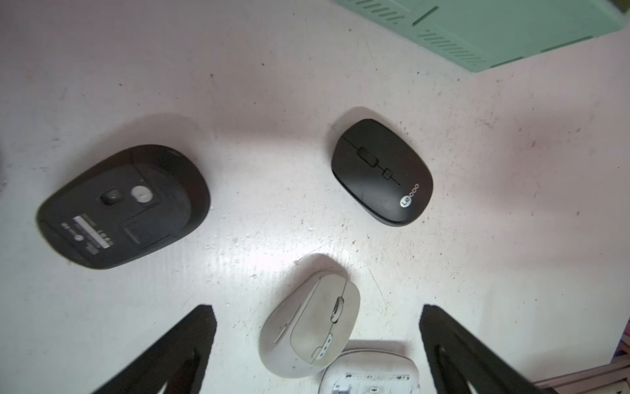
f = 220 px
* **Camera frame vertical offset sign from the gripper's centerline for the upside-down white mouse @ (372, 373):** Down
* **Camera frame vertical offset sign from the gripper's centerline for the black Lecoo mouse @ (381, 172):** Up
* **Camera frame vertical offset sign from the gripper's centerline for the grey mouse @ (310, 328):** Down
* **Camera frame vertical offset sign from the gripper's centerline for the upside-down black mouse @ (122, 208):** Up
* **lateral move to align with the upside-down black mouse @ (122, 208):** Left 114mm
* **the upside-down white mouse @ (372, 373) ahead of fingertips along the approach axis:** 55mm
* **L/R of the upside-down white mouse @ (372, 373) w.r.t. gripper:** Right
